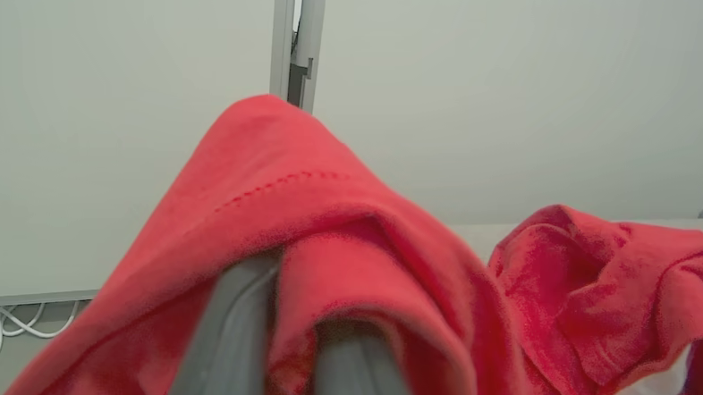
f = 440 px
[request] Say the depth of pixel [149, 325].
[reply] 8.8 centimetres
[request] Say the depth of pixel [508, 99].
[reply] 85.4 centimetres
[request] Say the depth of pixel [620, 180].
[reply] 105.7 centimetres
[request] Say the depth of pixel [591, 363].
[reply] 28.3 centimetres
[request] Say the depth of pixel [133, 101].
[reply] 62.8 centimetres
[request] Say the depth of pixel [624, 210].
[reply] 111.1 centimetres
